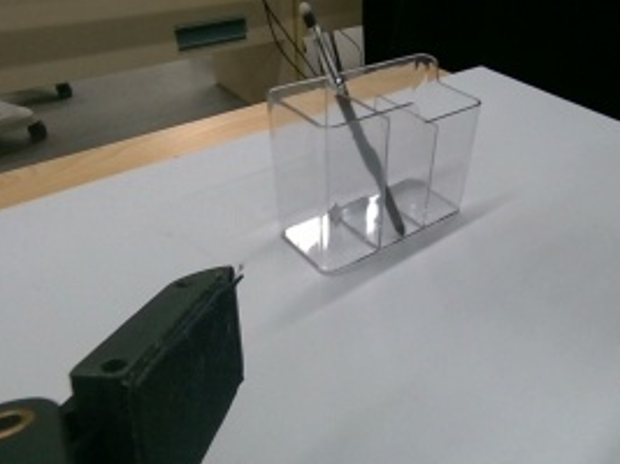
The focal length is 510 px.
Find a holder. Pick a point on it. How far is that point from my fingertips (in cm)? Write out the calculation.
Where the fingertips would meet: at (427, 297), depth ~ 11.4 cm
Holder: at (370, 145), depth ~ 27.9 cm
Forward = object depth - fingertip depth = 27.9 - 11.4 = 16.5 cm
Right of the fingertips ~ -1.7 cm
Down from the fingertips ~ -7.3 cm
Total distance = sqrt(forward**2 + right**2 + down**2) = sqrt(16.5**2 + (-1.7)**2 + (-7.3)**2) = 18.1 cm
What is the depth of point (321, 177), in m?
0.28
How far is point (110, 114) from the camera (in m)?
1.77
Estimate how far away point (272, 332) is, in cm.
28.0
